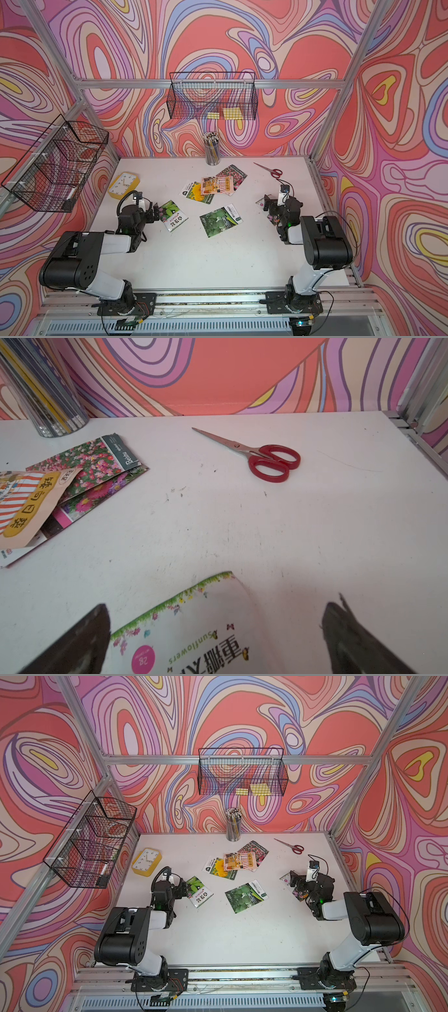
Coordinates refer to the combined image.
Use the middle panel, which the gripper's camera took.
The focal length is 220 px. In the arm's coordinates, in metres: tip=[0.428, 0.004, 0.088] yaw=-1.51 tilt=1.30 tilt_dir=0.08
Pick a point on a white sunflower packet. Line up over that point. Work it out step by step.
White sunflower packet: at (204, 633)
Going straight down, the gripper lands at: (223, 660)
Error right in the image ~ -0.014 m
Error up in the image ~ 0.015 m
Image right, in the arm's axes = (cos(yaw), sin(yaw)) = (cos(-1.51), sin(-1.51)) = (0.061, -0.998)
Image up, in the arm's axes = (-sin(yaw), cos(yaw)) = (0.998, 0.061)
Move = error right * image right + error up * image up = -0.014 * (0.061, -0.998) + 0.015 * (0.998, 0.061) = (0.014, 0.015) m
Target = tip + move = (0.428, 0.004) + (0.014, 0.015) = (0.442, 0.019) m
Distance to move = sqrt(0.014**2 + 0.015**2) = 0.021 m
Already lined up (within 0.02 m)? 0.021 >= 0.02, so no
